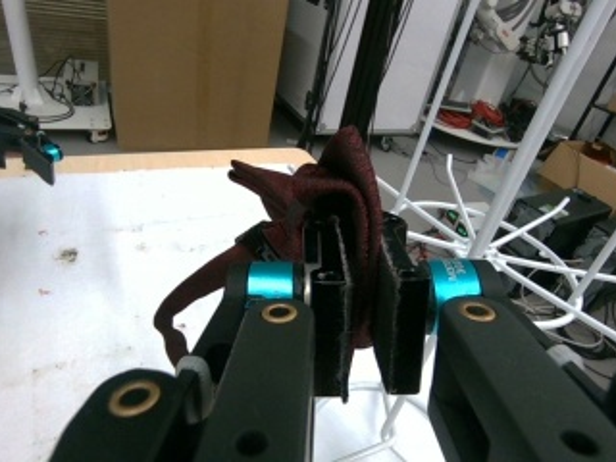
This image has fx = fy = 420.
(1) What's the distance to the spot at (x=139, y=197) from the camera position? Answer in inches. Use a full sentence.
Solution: The spot at (x=139, y=197) has a depth from the camera of 22 inches.
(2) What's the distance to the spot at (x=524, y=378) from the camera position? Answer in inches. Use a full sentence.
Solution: The spot at (x=524, y=378) has a depth from the camera of 2 inches.
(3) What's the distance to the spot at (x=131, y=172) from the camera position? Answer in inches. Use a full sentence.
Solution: The spot at (x=131, y=172) has a depth from the camera of 24 inches.
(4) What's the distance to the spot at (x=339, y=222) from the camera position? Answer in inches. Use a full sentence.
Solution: The spot at (x=339, y=222) has a depth from the camera of 4 inches.
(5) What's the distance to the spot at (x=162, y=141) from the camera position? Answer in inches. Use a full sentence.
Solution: The spot at (x=162, y=141) has a depth from the camera of 81 inches.
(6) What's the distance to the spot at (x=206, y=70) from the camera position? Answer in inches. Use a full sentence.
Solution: The spot at (x=206, y=70) has a depth from the camera of 77 inches.
